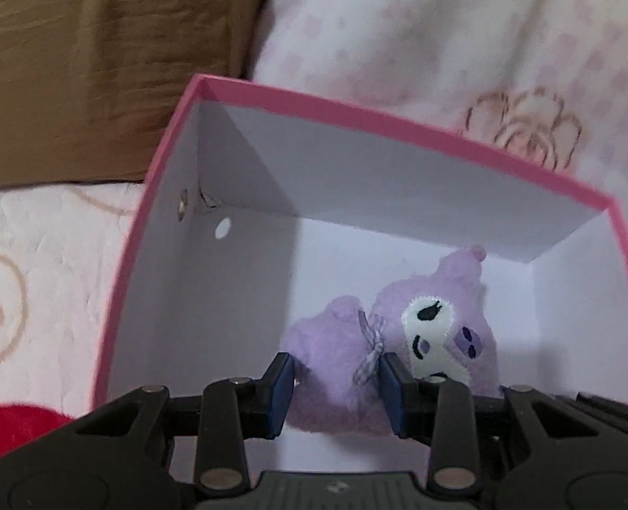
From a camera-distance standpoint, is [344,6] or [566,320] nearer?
[344,6]

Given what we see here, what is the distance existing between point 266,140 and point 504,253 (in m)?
0.212

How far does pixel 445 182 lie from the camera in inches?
9.13

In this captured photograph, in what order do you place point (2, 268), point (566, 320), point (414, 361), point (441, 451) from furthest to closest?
point (566, 320)
point (2, 268)
point (414, 361)
point (441, 451)

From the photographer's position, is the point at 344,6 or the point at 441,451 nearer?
the point at 441,451

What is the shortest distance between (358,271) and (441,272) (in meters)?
0.098

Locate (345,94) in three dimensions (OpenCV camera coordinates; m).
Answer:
(0.018, -0.098, 0.228)

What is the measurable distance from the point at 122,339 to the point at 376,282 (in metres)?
0.182

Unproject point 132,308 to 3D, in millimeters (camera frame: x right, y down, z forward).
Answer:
(-72, 21, 145)

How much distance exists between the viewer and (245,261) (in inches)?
10.14

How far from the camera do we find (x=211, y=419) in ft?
0.264

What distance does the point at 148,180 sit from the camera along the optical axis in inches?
5.77

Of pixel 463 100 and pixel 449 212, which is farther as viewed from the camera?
pixel 449 212

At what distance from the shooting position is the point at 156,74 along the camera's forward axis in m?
0.205

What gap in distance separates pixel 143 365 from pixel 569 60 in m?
0.306

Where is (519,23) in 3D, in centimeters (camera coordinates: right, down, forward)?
(12.3, -14.4, 18.9)

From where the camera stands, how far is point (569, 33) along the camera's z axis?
186mm

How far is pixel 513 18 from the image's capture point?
18.8 cm

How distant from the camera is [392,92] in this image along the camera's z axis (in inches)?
8.99

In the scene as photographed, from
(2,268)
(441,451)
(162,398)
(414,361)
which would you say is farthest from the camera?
(2,268)

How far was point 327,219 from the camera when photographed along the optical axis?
28.1cm

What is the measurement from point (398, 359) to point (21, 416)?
21.6 cm

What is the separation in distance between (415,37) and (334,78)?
0.181ft
